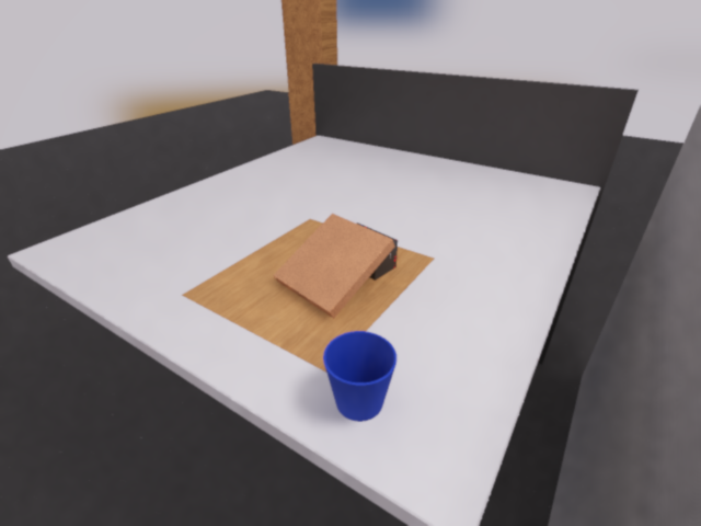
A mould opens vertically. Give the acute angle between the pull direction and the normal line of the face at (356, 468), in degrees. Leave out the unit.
1
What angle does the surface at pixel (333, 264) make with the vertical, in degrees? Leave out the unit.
64
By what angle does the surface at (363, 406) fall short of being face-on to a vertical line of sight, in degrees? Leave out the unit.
81
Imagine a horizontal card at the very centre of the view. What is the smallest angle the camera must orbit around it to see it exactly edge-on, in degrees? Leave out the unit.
33
